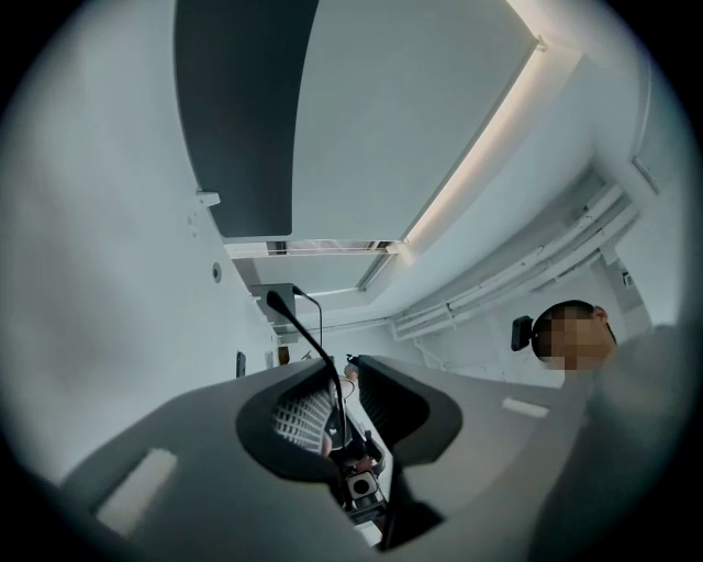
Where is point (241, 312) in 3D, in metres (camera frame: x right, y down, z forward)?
(-0.477, 0.143, 0.637)

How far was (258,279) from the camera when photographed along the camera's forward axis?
1067mm

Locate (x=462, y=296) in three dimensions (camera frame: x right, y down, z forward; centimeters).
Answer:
(113.2, 17.6, 148.8)

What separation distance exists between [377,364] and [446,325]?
6.438 feet

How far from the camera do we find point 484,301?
1345mm

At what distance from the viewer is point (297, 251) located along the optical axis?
948 mm

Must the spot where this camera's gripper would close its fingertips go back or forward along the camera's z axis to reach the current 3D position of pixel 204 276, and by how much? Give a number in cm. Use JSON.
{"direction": "forward", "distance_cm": 24.6}

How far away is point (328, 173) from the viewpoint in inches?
20.88

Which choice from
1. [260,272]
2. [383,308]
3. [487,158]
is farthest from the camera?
[383,308]

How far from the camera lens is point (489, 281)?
49.02 inches

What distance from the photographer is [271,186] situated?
0.351 m

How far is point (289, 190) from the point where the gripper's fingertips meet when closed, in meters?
0.417

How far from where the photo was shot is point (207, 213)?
0.351 meters

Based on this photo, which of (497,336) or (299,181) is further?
(497,336)

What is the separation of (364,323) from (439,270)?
1534 millimetres

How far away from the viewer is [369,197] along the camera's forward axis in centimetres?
66.7

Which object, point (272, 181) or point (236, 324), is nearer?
point (272, 181)

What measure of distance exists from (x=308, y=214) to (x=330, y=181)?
179 millimetres

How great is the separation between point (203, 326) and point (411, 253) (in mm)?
1067

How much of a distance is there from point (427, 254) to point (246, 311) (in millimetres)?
1050

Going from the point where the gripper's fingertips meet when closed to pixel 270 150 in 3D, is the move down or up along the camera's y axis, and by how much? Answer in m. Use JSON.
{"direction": "up", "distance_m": 0.327}

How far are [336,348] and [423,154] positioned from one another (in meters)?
2.351

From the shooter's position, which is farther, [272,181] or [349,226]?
[349,226]

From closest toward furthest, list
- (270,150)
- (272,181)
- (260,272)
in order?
(270,150)
(272,181)
(260,272)

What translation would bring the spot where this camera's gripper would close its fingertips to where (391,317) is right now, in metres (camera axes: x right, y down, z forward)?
(0.645, 0.565, 2.480)

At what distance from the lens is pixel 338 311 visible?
5.343 ft

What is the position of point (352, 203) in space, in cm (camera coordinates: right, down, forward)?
(0.4, -33.0, 68.1)
